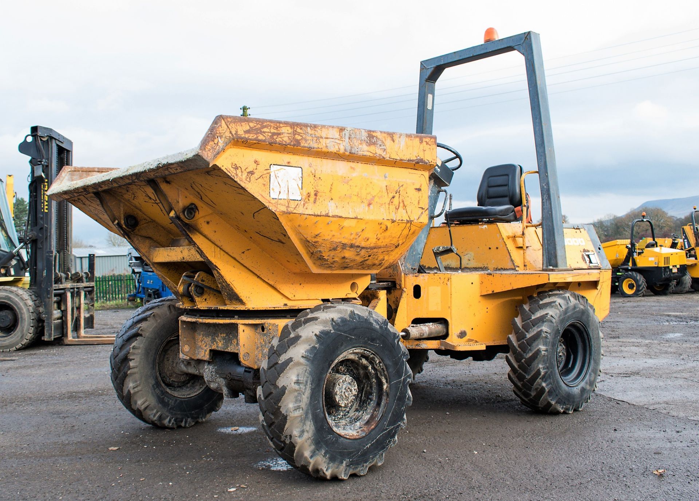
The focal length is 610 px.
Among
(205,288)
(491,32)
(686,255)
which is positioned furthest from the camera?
(686,255)

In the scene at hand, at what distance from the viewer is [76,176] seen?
14.2 ft

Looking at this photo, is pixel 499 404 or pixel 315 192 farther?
pixel 499 404

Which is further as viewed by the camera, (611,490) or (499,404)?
(499,404)

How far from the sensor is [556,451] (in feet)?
13.9

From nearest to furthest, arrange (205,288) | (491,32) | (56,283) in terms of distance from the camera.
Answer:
(205,288) → (491,32) → (56,283)

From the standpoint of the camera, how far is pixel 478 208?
235 inches

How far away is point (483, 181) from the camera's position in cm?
696

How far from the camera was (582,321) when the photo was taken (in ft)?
18.1

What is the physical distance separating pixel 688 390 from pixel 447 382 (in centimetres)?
241

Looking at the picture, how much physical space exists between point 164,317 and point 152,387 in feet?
1.73

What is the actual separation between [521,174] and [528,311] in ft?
6.05

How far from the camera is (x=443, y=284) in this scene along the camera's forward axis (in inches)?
198

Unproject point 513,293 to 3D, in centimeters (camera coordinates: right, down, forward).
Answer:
(147, 39, 550)

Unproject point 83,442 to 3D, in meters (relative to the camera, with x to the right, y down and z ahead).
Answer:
(-1.95, 1.41, 4.48)

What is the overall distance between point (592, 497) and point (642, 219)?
1674 cm

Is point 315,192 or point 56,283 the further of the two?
point 56,283

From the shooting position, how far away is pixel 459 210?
6.09 meters

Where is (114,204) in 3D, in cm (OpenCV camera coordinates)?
(-159, -31, 416)

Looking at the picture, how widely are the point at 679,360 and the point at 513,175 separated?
3847 millimetres

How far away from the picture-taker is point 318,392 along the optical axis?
3506 millimetres

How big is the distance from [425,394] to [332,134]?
134 inches

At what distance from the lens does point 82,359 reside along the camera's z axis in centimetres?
852
